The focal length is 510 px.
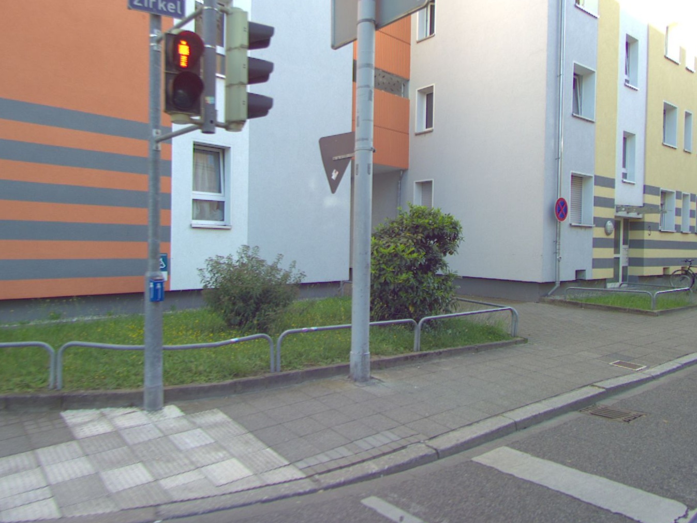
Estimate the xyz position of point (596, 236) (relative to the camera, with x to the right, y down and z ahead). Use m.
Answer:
(6.73, -0.66, 14.66)

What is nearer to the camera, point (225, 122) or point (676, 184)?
point (225, 122)

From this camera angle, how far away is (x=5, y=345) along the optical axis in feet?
18.2

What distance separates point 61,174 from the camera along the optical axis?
7.61 metres

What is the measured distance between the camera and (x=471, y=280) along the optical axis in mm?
14900

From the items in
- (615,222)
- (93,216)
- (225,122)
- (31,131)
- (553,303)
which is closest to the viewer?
(225,122)

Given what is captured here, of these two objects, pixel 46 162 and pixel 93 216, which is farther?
pixel 93 216

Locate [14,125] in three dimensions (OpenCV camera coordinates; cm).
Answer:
(-489, -191, 712)

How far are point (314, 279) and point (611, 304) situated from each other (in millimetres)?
6808

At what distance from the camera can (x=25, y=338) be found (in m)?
5.97

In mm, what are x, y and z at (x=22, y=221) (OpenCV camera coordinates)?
(-4832, -559, 7235)

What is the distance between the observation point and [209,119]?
375cm

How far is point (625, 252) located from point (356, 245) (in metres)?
14.1

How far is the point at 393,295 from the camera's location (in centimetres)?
795

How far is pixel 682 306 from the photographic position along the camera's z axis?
40.7 ft

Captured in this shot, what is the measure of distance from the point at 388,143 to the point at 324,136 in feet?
31.1

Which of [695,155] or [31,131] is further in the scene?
[695,155]

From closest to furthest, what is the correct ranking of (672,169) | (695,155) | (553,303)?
(553,303), (672,169), (695,155)

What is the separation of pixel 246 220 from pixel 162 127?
18.5 ft

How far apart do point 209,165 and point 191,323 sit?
3694 mm

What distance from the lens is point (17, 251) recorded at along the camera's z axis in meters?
7.24

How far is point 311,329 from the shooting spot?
7028mm

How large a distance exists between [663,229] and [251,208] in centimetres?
1417
